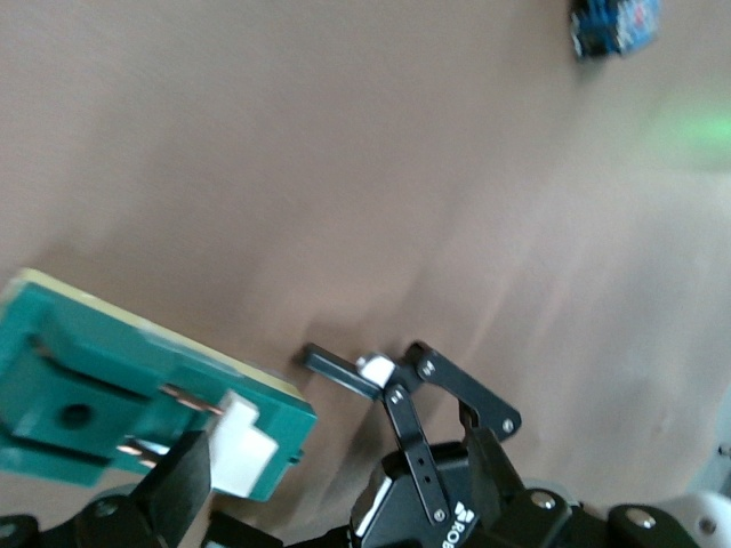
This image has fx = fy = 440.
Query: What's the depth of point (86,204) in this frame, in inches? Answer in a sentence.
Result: The range from the camera to point (86,204) is 6.1 in.
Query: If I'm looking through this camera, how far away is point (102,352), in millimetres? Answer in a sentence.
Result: Point (102,352) lies at roughly 126 mm from the camera.
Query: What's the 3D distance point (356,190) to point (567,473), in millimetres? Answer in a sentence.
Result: The distance from point (356,190) to point (567,473) is 319 mm.
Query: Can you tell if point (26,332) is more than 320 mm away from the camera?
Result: no
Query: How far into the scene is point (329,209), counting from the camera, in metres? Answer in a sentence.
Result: Measured from the camera, point (329,209) is 0.202 m away.
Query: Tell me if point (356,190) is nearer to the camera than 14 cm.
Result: no
